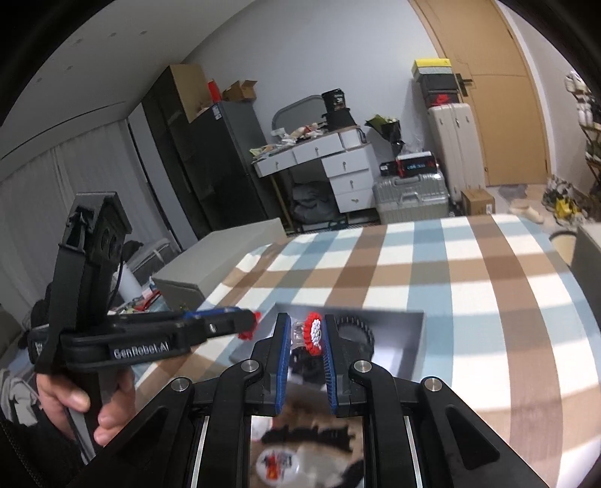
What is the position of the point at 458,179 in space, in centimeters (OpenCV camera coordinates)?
(101.8, -54.9, 124.2)

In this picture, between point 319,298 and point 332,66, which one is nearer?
point 319,298

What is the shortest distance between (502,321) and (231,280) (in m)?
0.548

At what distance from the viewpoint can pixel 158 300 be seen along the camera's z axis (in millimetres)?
881

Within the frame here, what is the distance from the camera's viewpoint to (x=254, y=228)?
29.26 inches

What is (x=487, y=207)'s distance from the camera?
1029 mm

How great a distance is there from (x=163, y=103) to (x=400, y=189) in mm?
2755

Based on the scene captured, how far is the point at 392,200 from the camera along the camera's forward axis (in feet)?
4.449

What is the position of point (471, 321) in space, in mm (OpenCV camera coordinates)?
(197, 73, 220)

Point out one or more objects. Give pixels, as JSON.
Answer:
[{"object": "box", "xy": [413, 349]}]

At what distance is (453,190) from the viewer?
129.4 cm

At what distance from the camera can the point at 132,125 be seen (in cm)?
217.2

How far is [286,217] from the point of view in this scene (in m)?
2.242

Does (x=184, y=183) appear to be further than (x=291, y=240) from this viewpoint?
Yes

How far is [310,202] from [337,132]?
71.9 cm

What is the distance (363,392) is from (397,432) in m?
0.023

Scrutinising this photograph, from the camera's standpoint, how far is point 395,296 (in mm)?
317

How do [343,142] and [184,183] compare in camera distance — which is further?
[184,183]
